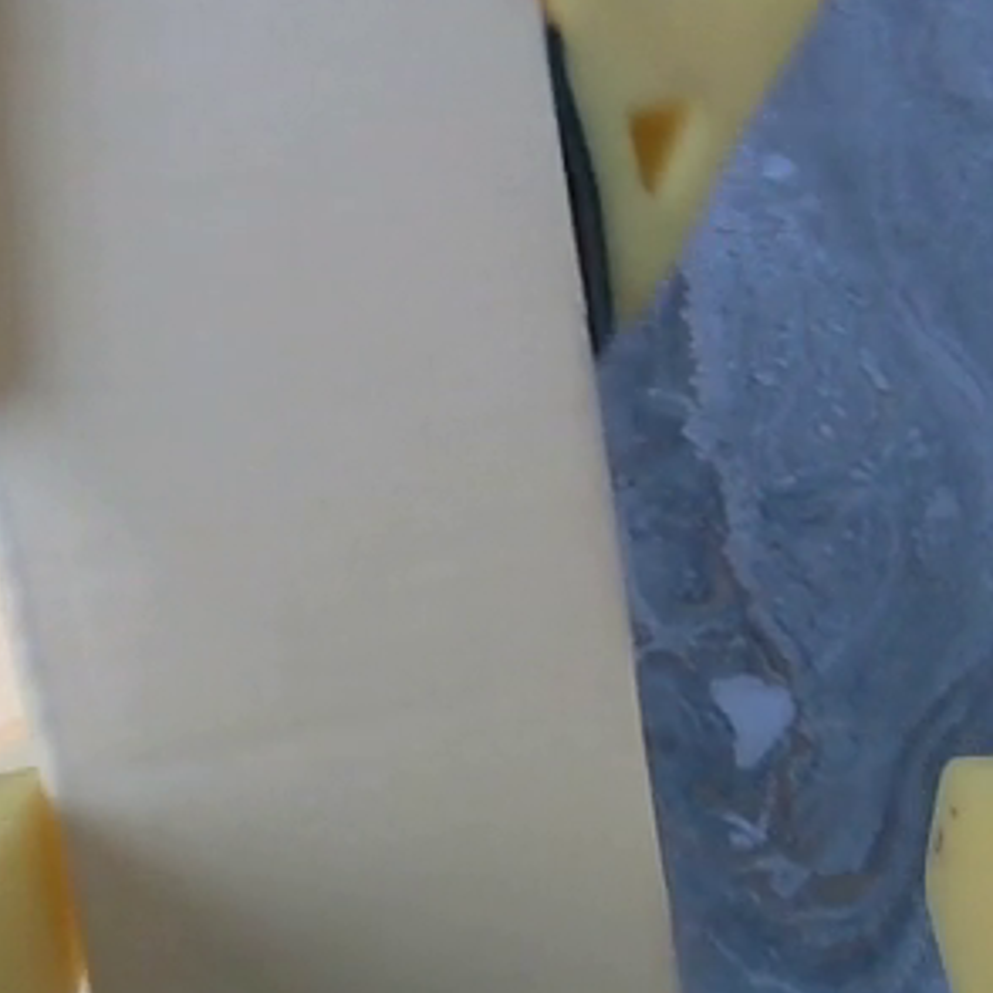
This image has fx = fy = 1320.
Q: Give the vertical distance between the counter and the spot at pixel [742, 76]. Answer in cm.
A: 23.3cm
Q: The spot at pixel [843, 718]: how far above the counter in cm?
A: 0.0cm
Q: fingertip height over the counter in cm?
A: 19.7cm
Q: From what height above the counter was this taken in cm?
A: 29.2cm
